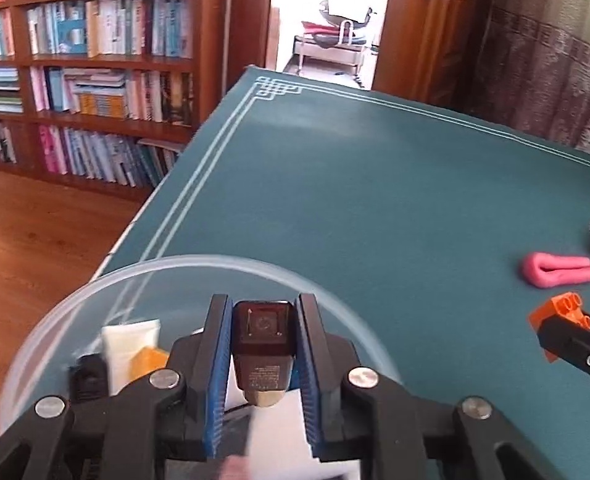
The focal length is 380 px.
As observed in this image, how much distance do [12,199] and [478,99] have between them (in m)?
1.79

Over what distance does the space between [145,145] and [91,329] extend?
123.4 cm

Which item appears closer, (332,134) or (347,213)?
(347,213)

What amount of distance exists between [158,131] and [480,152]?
1.08 meters

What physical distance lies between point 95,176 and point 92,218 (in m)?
0.23

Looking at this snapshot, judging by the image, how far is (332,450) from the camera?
0.217 ft

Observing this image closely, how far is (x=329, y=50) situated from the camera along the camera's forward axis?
268.9 centimetres

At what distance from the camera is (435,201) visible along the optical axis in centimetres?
39.1

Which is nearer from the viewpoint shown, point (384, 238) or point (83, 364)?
point (83, 364)

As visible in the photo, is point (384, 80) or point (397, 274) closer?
point (397, 274)

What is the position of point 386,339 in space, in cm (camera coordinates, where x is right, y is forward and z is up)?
(6.6, 26.1, -7.2)

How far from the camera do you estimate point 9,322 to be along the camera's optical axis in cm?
89.6

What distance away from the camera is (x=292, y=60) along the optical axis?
287.7 centimetres

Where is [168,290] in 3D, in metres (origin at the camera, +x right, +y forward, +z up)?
(-0.085, 0.246, -0.035)

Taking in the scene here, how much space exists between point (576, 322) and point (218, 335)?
174mm

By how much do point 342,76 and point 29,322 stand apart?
272.1cm

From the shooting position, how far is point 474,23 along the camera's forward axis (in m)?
0.84

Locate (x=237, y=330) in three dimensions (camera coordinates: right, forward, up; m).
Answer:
(-0.016, 0.106, -0.026)

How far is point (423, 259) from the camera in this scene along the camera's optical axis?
1.064 ft

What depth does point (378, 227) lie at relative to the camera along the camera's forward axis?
348mm

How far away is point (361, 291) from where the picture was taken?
291 mm

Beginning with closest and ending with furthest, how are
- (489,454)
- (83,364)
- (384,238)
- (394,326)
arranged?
1. (489,454)
2. (83,364)
3. (394,326)
4. (384,238)

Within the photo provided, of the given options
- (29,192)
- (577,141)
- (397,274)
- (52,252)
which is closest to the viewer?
(397,274)
